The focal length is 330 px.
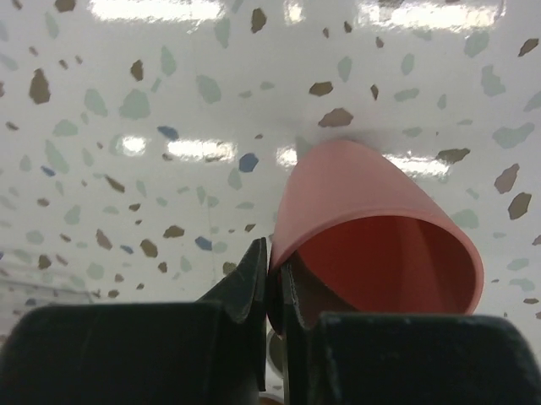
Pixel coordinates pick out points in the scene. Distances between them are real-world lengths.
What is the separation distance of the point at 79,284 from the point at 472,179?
340 mm

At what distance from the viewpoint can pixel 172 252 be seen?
27.7cm

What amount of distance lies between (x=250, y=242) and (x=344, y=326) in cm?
23.1

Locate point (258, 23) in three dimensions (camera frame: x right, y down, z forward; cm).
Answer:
(-1.1, -10.4, 18.6)

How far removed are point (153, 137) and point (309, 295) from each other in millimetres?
186

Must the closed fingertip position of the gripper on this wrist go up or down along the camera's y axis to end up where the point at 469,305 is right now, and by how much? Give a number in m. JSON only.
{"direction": "down", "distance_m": 0.018}

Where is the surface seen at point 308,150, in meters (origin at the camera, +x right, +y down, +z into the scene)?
(0.020, -0.038, 0.219)

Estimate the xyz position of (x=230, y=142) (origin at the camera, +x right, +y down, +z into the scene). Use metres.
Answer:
(-0.031, -0.044, 0.223)

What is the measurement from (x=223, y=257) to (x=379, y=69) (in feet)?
0.587

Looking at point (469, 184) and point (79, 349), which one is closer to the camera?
point (79, 349)

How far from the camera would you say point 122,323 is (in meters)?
0.033

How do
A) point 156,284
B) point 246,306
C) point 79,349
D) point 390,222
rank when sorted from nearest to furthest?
point 79,349, point 246,306, point 390,222, point 156,284

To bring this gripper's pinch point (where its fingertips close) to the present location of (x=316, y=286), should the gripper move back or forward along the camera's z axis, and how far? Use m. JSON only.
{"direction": "back", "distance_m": 0.058}

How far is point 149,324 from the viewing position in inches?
1.30

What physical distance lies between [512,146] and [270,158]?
0.151m

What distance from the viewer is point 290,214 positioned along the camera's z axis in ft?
0.413

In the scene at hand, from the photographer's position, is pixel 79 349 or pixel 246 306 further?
pixel 246 306

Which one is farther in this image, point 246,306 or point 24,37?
point 24,37

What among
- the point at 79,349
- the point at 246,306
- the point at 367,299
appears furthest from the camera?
the point at 367,299

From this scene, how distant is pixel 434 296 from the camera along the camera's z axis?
0.450ft

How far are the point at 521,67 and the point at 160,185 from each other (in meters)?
0.238

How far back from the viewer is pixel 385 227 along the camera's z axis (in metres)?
0.178

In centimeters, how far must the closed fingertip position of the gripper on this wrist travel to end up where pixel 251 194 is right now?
9.7

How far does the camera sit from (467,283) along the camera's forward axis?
120 mm

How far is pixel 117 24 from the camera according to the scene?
0.196 m

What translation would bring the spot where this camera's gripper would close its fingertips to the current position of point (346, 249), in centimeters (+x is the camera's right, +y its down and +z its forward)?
(3.8, 0.5, 2.9)

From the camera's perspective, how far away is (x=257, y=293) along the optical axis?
8.8cm
